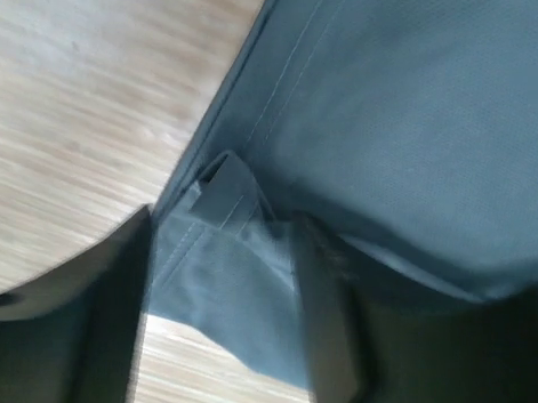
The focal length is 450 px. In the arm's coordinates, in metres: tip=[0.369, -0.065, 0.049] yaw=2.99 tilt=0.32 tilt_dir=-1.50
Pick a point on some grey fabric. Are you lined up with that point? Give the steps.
Grey fabric: at (409, 98)
Spot straight below the gripper: (229, 193)
Gap right in the picture ~ 0.062 m
Gap up in the picture ~ 0.030 m
Picture right, in the arm's axes = (cos(yaw), sin(yaw)) = (cos(2.99), sin(2.99)) = (-0.989, 0.151)
Picture up, in the arm's axes = (-sin(yaw), cos(yaw)) = (-0.151, -0.989)
Move = gap right * picture right + gap up * picture up = 0.062 * (-0.989, 0.151) + 0.030 * (-0.151, -0.989) = (-0.066, -0.020) m
Goal = tip + move = (0.369, -0.065) + (-0.066, -0.020) = (0.303, -0.085) m
Distance to move = sqrt((-0.066)**2 + (-0.020)**2) = 0.069 m
Lined up (within 0.02 m)? 0.069 >= 0.02, so no
